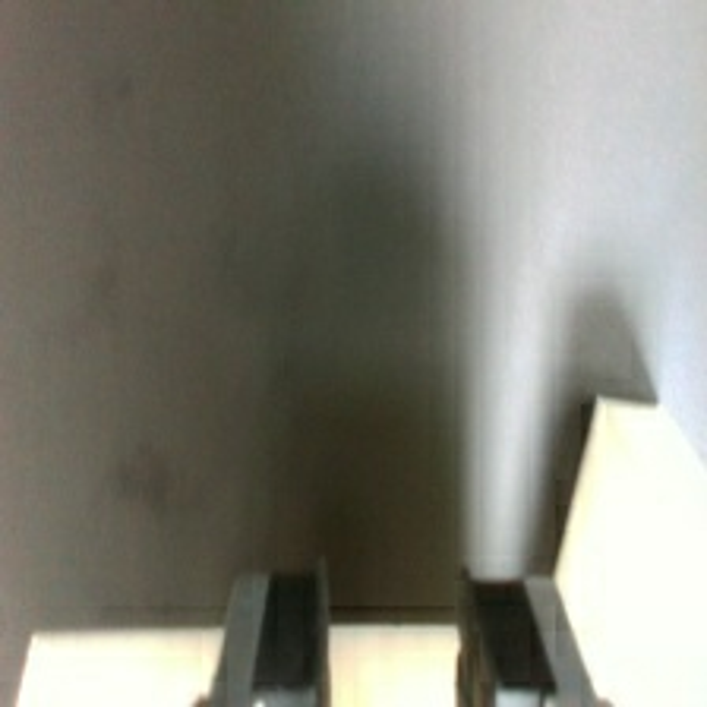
Which is closer to where the photo was taken from, the spot at [418, 462] or the spot at [512, 42]?
=> The spot at [512, 42].
Give the depth of the spot at [146, 118] relative to the camera.
=> Approximately 112 millimeters.
How far apart are the spot at [418, 462] and the spot at [512, 42] in real space, point to point?
=> Approximately 67 millimeters.
how far away is the spot at [257, 273] from the camera in this shot
=> Approximately 124 millimeters.
Between the spot at [617, 241] and the spot at [269, 528], what's the distance?
=> Approximately 104 millimeters.
Less than 290 millimeters from the camera: is that where the spot at [617, 241] is? Yes or no?
=> Yes.
what is distance of the spot at [269, 528] to the camera
=> Approximately 145 millimeters.
Checking: how far is the spot at [45, 377] from my camera right now?
=> Approximately 127 millimeters.
